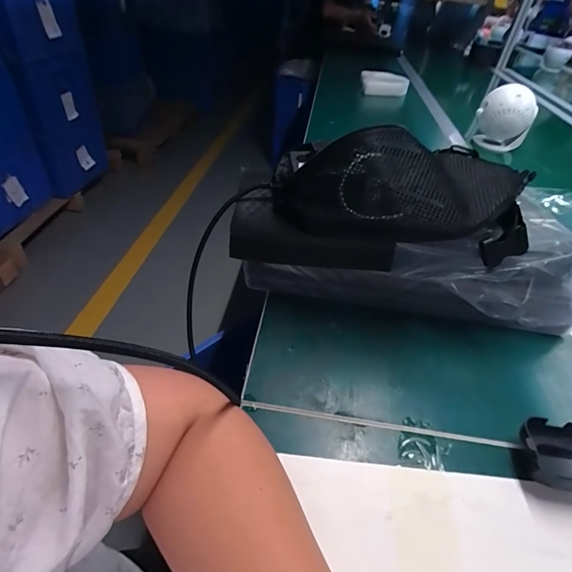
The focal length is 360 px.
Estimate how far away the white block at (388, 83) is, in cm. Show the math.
Endpoints: (360, 81), (409, 84)
Actual size ~ 15.7 cm
Size in pixels = sqrt((409 - 360)**2 + (84 - 81)**2) = 49 px
Distance = focal length * actual size / size in pixels = 360 * 15.7 / 49 = 115.3 cm
